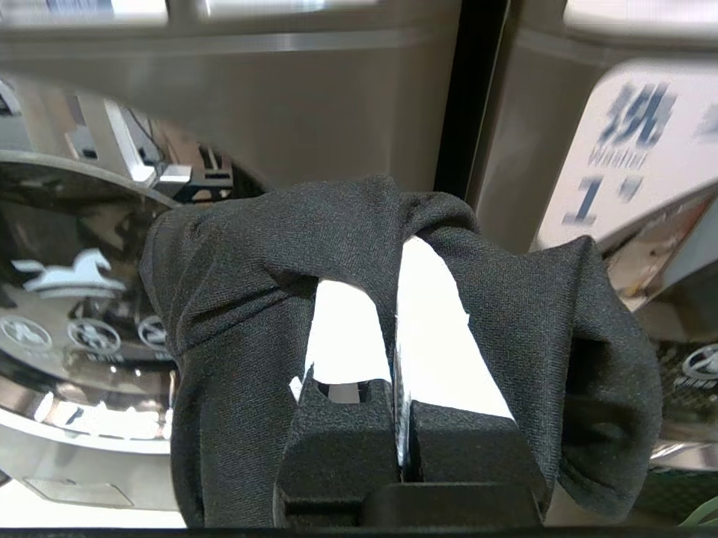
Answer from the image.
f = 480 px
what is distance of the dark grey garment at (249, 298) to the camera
135 millimetres
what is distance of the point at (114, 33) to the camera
275 millimetres
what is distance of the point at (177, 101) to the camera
313 millimetres
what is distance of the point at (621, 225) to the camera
367 millimetres
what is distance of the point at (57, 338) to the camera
510 millimetres
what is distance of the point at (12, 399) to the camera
580 millimetres
